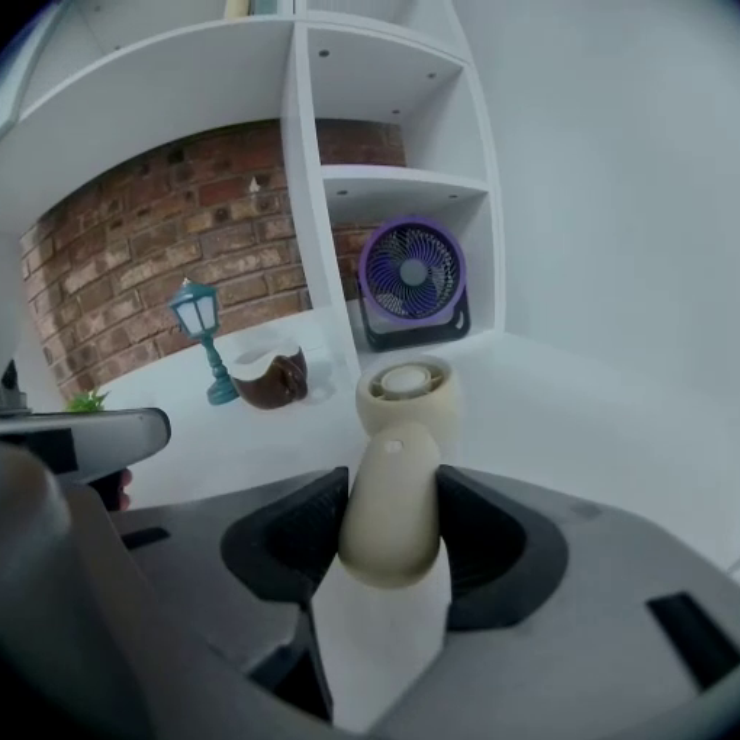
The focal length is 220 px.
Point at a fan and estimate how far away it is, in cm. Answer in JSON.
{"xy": [411, 264], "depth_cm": 29.0}
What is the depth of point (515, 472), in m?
0.149
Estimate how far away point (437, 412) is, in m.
0.121
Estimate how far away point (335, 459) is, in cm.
18.6
